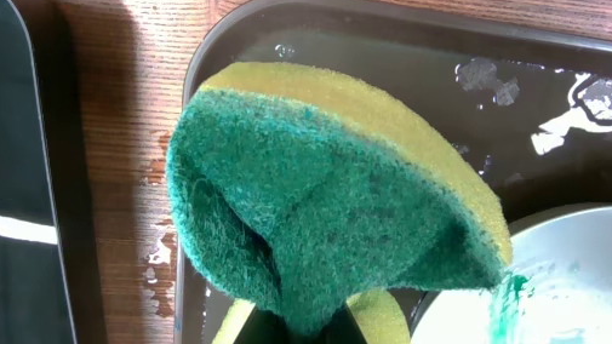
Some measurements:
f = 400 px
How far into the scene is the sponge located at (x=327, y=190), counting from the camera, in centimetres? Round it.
7
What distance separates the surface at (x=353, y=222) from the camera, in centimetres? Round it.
7
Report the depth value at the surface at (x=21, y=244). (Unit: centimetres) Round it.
20
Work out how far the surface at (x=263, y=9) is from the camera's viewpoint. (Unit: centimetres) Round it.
16
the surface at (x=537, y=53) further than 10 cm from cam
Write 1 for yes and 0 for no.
1
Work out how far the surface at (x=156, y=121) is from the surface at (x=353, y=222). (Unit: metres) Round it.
0.13
